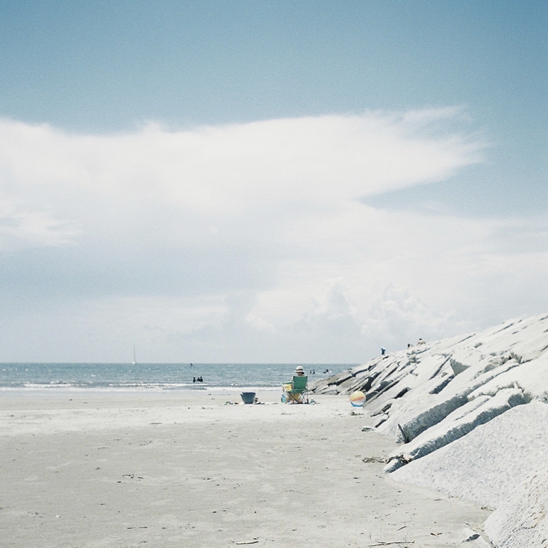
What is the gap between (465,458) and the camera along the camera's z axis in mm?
5672

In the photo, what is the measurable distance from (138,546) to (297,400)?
15202mm

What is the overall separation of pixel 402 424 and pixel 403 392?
5561 millimetres

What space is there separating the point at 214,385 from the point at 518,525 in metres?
45.5

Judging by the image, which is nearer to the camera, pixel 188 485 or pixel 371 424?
pixel 188 485

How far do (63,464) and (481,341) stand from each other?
1161 centimetres

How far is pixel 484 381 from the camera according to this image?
7996 mm

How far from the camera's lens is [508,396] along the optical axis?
637 cm

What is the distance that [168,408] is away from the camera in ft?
59.7

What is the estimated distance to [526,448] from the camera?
17.4 ft

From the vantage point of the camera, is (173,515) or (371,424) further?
(371,424)

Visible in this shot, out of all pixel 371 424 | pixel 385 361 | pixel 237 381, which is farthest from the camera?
pixel 237 381

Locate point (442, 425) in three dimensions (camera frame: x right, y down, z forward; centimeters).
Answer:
(214, 192, 705)

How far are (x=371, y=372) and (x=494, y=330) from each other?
10.6m

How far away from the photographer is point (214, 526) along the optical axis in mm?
4836

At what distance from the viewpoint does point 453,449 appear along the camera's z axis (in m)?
5.85

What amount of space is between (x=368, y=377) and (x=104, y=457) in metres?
18.3

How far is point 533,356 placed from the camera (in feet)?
28.4

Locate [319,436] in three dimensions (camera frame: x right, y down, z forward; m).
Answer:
(0.82, 2.95, 10.05)

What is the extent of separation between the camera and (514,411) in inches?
232

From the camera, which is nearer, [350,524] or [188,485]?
[350,524]

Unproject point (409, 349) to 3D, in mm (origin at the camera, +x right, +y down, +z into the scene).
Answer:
(7048, 3922, 29016)

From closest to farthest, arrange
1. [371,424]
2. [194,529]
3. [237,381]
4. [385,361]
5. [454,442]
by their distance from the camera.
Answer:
[194,529], [454,442], [371,424], [385,361], [237,381]
